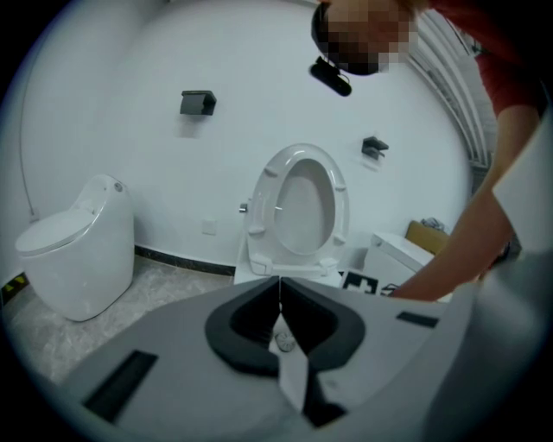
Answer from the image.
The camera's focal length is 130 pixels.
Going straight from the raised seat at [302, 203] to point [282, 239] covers 15 cm.
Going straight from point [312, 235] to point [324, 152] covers 30 cm.
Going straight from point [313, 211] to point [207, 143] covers 66 cm.
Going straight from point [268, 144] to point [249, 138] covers 11 cm.
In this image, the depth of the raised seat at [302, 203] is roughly 46 cm.
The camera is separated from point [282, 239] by 44 cm.
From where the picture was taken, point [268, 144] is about 66 cm away.
